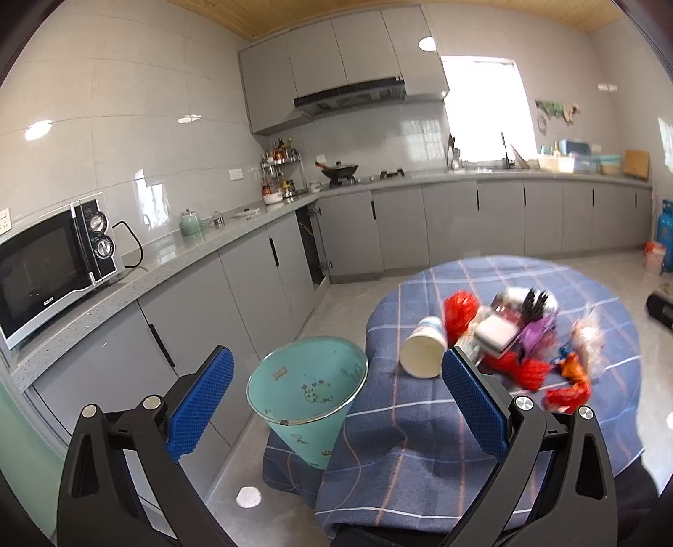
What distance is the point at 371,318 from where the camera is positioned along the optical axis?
53.7cm

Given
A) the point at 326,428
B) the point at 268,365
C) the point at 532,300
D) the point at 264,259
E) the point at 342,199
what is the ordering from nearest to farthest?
the point at 532,300, the point at 326,428, the point at 268,365, the point at 264,259, the point at 342,199

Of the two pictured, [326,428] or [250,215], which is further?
[250,215]

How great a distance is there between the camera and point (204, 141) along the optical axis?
1507 millimetres

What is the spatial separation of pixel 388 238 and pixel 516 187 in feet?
3.789

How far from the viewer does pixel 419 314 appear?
1.641ft

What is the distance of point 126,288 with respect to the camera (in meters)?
0.488

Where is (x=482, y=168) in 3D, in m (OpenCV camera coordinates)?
(1.399, -1.043, 2.068)

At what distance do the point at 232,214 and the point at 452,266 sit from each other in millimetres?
1659

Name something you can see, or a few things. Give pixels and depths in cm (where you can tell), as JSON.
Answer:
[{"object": "tipped white paper cup", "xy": [422, 351], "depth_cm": 33.3}, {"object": "white scrap", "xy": [248, 496]}, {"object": "teal bin", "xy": [309, 386], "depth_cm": 56.0}, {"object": "grey L-shaped kitchen counter", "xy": [202, 248], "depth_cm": 77.7}, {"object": "microwave", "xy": [50, 269]}]

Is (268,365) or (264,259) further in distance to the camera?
(264,259)

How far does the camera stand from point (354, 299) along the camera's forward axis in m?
1.940

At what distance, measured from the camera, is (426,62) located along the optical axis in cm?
150.8

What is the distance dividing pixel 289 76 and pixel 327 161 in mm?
944

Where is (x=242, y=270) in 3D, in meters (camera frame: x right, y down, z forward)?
(-0.395, -0.025, 1.042)

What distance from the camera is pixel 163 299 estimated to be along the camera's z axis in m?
0.632

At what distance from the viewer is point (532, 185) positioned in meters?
1.533

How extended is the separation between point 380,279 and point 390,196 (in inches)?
27.33
